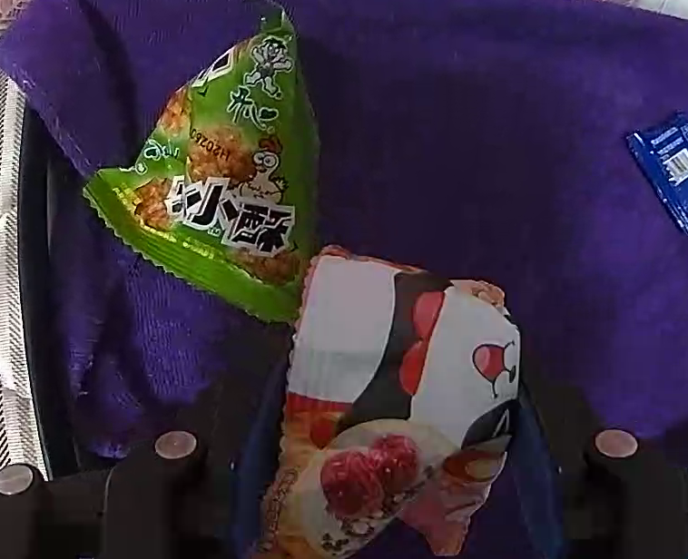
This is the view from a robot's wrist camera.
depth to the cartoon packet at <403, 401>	9 centimetres
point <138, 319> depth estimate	15 centimetres
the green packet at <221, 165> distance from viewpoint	13 centimetres
